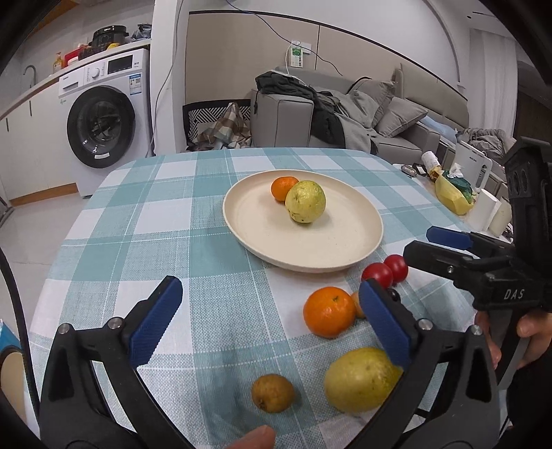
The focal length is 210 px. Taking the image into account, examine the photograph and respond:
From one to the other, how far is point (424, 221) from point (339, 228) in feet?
0.59

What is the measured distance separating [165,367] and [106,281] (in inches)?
4.48

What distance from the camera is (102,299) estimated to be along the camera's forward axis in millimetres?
146

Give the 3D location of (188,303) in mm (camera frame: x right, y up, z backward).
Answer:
(-72, -76, -165)

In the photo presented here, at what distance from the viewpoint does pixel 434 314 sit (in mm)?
157

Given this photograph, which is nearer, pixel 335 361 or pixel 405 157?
pixel 335 361

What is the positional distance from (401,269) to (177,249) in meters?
0.24

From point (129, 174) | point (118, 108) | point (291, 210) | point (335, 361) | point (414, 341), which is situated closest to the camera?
point (414, 341)

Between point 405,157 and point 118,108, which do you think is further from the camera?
point 405,157

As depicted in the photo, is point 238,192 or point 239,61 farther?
point 239,61

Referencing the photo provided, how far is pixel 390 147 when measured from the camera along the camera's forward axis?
3.766ft

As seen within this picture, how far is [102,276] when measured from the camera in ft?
0.55

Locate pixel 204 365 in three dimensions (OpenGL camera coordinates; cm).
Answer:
(-4.9, -11.0, -12.3)

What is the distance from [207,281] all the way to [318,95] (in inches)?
47.64

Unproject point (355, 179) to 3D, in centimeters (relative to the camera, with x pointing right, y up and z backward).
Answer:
(16.7, 7.3, -39.4)

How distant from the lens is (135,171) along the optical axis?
36.1 cm

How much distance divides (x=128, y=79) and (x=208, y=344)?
1193mm

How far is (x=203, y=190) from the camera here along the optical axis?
0.32 m

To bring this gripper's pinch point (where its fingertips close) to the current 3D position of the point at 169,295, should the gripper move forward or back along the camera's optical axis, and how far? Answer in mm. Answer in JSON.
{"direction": "back", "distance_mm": 38}

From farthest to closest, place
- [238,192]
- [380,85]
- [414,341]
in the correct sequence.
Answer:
[380,85], [238,192], [414,341]

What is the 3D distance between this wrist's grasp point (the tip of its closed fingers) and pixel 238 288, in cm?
6.9

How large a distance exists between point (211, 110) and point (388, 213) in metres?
1.51

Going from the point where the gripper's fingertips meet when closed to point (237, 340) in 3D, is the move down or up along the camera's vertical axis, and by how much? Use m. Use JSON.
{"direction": "down", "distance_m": 0.062}

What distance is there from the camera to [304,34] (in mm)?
1217

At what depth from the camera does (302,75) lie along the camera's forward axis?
1379mm

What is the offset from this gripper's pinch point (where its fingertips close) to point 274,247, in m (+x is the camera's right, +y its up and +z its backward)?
(0.004, 0.001, -0.093)

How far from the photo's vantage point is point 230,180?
34.8 cm
